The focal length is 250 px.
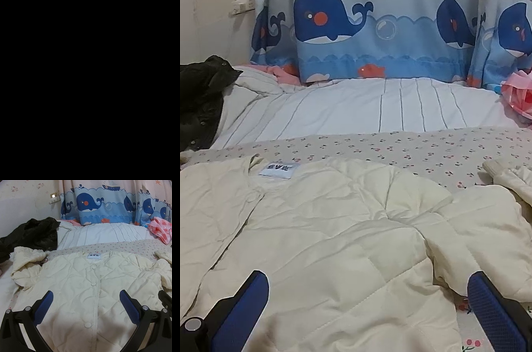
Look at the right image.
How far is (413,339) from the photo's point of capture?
0.507ft

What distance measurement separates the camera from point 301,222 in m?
0.284

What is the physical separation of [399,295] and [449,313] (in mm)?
57

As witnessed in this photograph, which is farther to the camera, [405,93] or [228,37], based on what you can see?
[228,37]

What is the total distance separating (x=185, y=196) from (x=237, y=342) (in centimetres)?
38.5

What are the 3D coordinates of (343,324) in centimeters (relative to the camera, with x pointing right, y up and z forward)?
(-1.0, -10.3, 15.0)

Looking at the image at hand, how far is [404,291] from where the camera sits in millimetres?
182

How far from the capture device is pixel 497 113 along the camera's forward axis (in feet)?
2.016

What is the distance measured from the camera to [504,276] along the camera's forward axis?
172 millimetres

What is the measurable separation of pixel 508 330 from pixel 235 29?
4.390 feet

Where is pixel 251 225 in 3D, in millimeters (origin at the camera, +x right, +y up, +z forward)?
(-135, -60, 290)

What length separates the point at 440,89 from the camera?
705 millimetres

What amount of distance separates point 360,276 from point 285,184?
255 mm

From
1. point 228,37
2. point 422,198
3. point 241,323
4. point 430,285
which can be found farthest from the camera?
point 228,37

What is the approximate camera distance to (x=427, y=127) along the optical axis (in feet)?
1.943

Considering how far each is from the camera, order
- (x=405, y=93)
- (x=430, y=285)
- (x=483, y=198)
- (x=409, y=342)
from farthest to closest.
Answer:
1. (x=405, y=93)
2. (x=483, y=198)
3. (x=430, y=285)
4. (x=409, y=342)

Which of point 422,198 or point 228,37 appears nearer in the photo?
point 422,198

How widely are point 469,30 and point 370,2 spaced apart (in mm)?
442

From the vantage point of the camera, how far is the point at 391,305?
0.169m

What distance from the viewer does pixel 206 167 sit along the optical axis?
43.5cm

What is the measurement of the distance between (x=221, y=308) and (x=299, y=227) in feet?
0.660

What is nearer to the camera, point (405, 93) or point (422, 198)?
point (422, 198)

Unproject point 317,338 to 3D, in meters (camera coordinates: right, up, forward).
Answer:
(-0.028, -0.111, 0.141)
